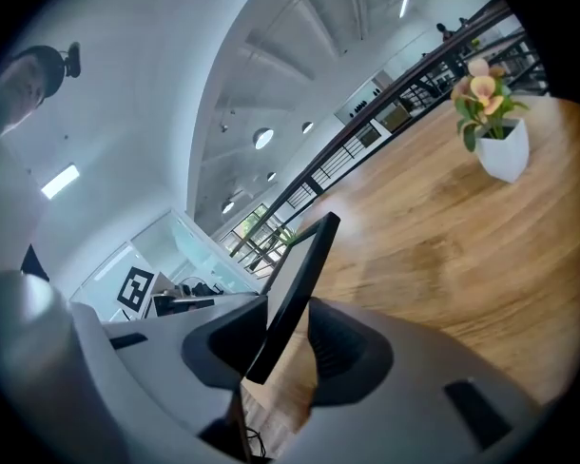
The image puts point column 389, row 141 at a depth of 0.6 m.
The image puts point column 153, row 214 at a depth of 1.9 m.
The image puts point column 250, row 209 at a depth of 5.7 m.
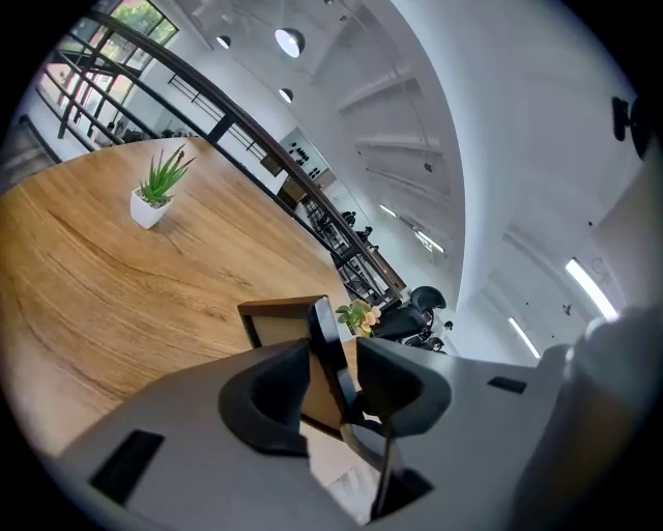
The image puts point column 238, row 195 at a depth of 0.5 m.
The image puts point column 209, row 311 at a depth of 0.2 m.
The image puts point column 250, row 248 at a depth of 0.4 m.
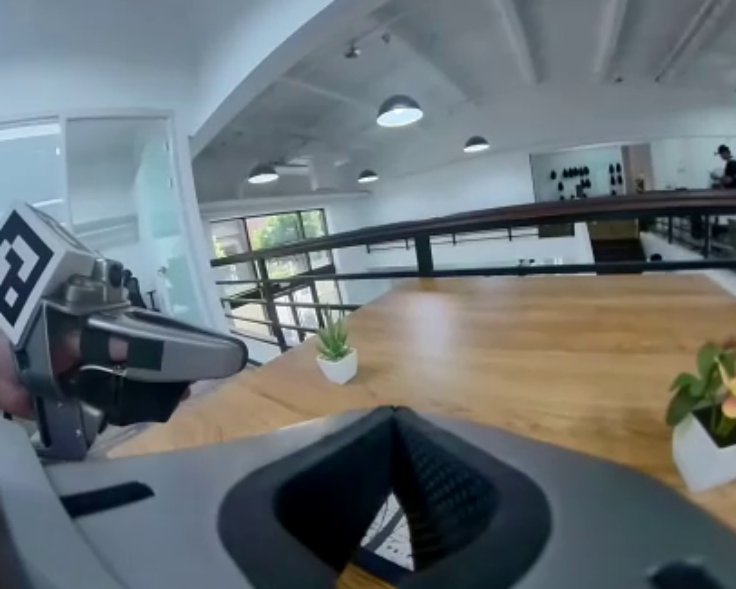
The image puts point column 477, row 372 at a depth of 0.4 m.
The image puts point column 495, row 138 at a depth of 4.6 m.
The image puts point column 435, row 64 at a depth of 3.2 m.
